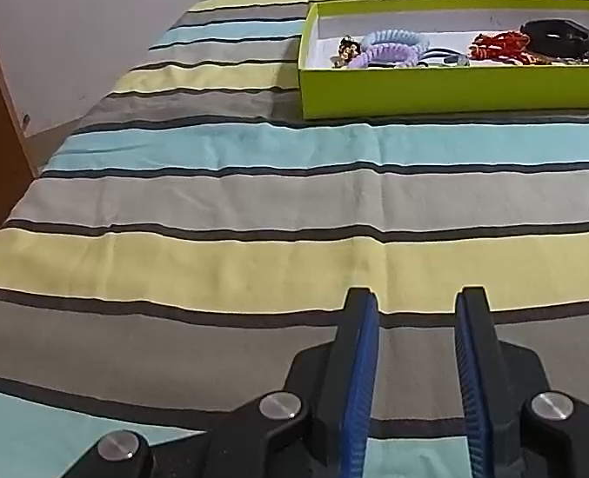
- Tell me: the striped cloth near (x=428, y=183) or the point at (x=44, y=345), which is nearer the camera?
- The point at (x=44, y=345).
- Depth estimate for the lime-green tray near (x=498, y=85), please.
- About 307mm.
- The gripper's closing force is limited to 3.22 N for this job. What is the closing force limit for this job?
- The closing force is limited to 3.22 N.
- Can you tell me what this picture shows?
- A black and blue two-fingered gripper points across a striped cloth towards a lime-green box holding coiled hair ties and other small items.
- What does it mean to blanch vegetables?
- Boil briefly, then chill quickly
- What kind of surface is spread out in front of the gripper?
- A striped fabric cover
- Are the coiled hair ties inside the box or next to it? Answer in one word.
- Inside
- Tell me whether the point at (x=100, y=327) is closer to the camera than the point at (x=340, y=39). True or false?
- True.
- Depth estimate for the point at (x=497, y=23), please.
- About 419mm.
